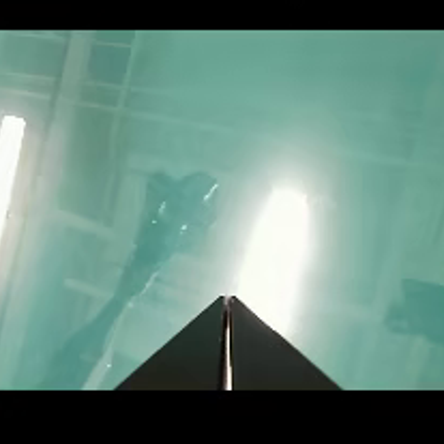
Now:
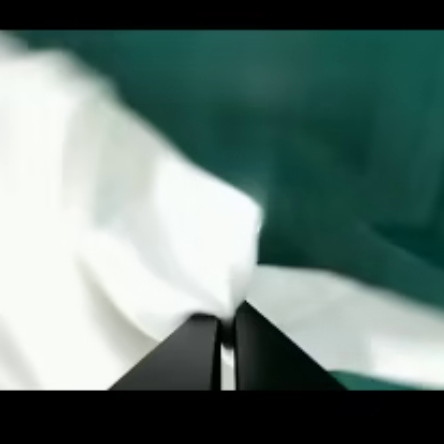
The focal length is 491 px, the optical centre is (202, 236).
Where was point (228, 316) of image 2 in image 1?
moved
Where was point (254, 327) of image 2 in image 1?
on the gripper
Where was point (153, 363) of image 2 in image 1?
on the gripper
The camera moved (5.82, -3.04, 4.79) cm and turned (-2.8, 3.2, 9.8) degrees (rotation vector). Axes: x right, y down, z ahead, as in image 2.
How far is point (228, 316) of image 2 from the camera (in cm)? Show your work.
Same point in image 1: it moved, so can't triangulate
Estimated depth ~ 15.4 cm
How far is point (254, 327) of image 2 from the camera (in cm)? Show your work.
Same point in image 1: it moves with the camera, so can't triangulate
Estimated depth ~ 13.8 cm
